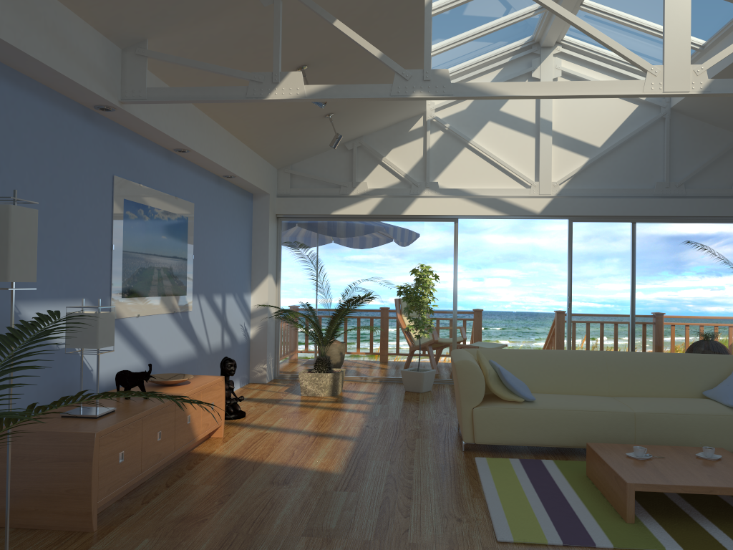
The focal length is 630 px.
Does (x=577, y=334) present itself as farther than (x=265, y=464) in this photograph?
Yes

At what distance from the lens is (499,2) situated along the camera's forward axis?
237 inches

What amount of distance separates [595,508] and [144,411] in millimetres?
2448

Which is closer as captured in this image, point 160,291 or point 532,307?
point 160,291

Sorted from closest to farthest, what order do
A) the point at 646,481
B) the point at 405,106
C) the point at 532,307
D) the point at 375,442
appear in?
the point at 646,481
the point at 375,442
the point at 405,106
the point at 532,307

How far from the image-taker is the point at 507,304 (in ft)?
45.8

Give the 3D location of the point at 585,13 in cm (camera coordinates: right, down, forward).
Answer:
(229, -274, 666)

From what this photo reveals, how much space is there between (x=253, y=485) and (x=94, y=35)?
2674 millimetres

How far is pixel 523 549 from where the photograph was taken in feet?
9.22

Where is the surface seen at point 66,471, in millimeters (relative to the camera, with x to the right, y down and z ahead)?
(-1378, 904, 2919)

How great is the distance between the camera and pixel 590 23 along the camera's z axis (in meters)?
6.80

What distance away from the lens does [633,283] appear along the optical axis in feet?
24.1

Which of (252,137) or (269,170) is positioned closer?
(252,137)

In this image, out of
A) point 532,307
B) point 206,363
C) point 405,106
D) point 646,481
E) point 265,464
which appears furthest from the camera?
point 532,307

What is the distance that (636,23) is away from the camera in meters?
6.41

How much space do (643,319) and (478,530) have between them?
5097 mm

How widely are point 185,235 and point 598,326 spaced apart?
4759 mm

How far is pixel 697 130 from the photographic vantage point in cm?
733

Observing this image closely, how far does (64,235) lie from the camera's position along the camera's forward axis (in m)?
3.59

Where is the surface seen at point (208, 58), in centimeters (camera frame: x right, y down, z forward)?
(-107, -147, 432)

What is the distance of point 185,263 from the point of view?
5.35 m

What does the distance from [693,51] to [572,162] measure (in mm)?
1650

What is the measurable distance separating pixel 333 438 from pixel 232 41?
2906 millimetres
